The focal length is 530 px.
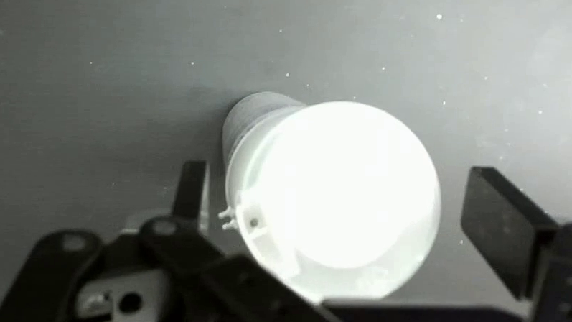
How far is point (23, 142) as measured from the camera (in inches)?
13.68

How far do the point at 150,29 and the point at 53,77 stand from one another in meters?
0.073

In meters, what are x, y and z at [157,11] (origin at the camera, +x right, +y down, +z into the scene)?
(-0.087, -0.100, 0.344)

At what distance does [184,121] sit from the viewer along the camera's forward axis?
1.181 feet

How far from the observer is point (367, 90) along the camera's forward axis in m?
0.373

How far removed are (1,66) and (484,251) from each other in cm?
31.8

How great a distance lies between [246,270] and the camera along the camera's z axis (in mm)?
96

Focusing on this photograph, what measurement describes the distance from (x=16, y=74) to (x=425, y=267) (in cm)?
32.1

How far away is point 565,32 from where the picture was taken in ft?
1.261

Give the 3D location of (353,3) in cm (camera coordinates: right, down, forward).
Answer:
(4.6, -10.8, 36.1)

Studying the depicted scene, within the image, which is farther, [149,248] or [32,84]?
[32,84]

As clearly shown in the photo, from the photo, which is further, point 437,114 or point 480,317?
point 437,114

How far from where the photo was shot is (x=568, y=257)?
11.1cm

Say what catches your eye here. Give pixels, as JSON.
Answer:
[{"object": "bottle", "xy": [252, 118]}, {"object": "lid", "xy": [347, 190]}]

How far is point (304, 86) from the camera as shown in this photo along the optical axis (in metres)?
0.367

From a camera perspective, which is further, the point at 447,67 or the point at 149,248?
the point at 447,67

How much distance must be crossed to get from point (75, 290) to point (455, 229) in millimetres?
347

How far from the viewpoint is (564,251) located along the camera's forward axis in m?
0.116
